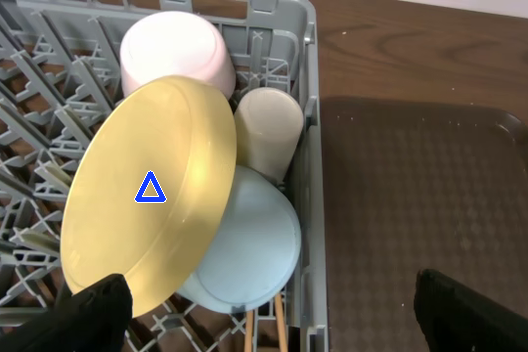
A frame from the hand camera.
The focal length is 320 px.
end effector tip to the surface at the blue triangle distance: 0.127 metres
